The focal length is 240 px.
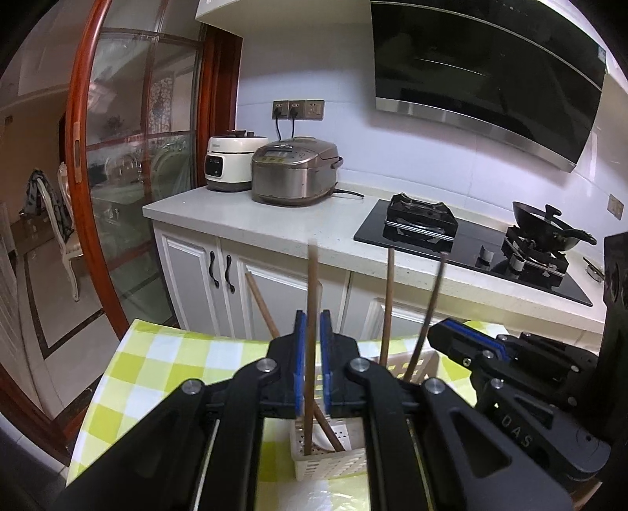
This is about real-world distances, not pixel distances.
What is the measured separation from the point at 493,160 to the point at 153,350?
1224 mm

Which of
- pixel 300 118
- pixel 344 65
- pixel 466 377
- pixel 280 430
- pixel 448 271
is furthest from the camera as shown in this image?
pixel 300 118

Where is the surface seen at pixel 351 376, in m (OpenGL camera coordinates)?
(0.013, -0.039, -0.074)

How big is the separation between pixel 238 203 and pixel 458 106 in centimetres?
85.9

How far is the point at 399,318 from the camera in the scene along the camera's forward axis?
543 millimetres

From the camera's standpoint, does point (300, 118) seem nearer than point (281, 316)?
No

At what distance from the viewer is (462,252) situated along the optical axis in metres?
0.539

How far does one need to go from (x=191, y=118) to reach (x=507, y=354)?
138.5cm

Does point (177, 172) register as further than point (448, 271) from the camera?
Yes

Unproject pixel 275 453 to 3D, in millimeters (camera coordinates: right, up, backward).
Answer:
(-45, -234, -221)

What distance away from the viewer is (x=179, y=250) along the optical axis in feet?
2.526

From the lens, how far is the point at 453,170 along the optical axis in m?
0.825

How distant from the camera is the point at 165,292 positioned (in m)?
1.146

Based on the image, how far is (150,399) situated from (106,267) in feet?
2.655

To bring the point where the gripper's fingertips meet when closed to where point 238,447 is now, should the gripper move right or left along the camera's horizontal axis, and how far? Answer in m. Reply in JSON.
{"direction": "left", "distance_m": 0.018}

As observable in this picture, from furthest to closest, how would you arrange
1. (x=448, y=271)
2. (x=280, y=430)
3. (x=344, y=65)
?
(x=344, y=65), (x=448, y=271), (x=280, y=430)

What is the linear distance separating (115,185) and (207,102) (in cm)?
61.9

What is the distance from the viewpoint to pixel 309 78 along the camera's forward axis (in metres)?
0.871

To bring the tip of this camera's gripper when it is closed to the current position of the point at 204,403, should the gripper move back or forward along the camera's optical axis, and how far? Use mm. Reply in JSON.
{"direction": "back", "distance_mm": 71}

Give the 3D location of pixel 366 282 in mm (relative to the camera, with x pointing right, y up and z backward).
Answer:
(120, -54, -538)

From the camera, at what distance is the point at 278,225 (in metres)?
0.621

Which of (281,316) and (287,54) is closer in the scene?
(281,316)

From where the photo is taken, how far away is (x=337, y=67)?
2.642ft

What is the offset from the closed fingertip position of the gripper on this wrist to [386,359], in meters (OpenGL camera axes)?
(0.061, -0.049, -0.052)

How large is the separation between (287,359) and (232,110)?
4.338ft

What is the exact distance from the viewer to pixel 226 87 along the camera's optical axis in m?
0.972

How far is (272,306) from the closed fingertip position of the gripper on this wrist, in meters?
0.585
